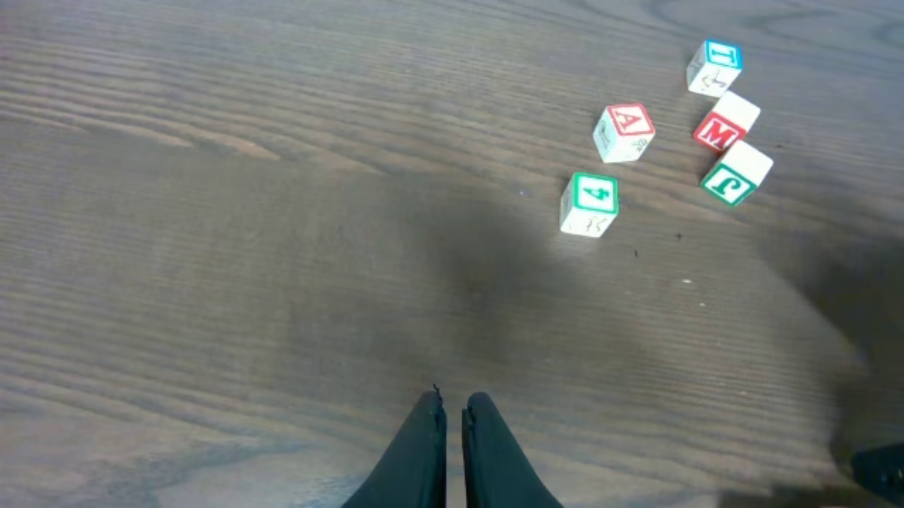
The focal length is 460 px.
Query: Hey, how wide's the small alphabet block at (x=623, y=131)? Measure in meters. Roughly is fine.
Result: ~0.04 meters.
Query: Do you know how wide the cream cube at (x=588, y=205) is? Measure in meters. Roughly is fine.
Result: ~0.04 meters.
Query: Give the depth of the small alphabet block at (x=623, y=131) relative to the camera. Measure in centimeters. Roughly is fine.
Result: ~33 centimeters.
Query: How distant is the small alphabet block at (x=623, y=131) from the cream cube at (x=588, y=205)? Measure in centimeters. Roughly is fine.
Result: ~7 centimeters.
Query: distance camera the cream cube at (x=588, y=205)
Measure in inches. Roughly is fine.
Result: ~12 inches.
